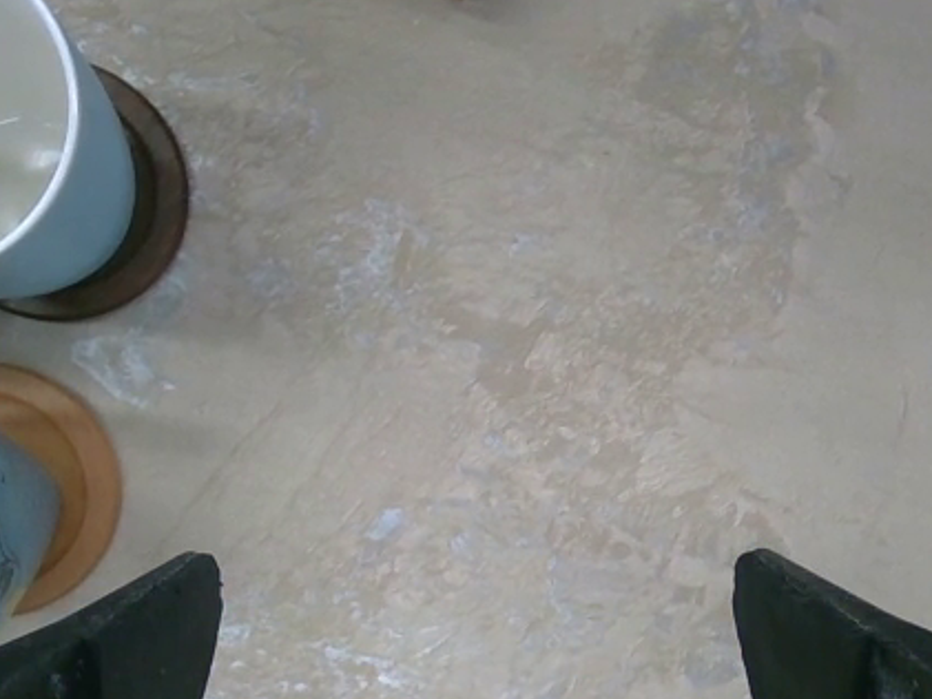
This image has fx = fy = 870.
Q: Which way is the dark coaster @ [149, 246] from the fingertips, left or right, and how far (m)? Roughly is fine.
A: From here, 0.12 m to the left.
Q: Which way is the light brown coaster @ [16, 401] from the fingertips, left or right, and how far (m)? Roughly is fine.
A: From here, 0.16 m to the left.
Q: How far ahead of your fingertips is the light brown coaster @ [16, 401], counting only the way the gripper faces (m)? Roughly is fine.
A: Still 0.13 m.
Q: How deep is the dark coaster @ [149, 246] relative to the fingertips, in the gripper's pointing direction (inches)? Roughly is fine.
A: 7 in.
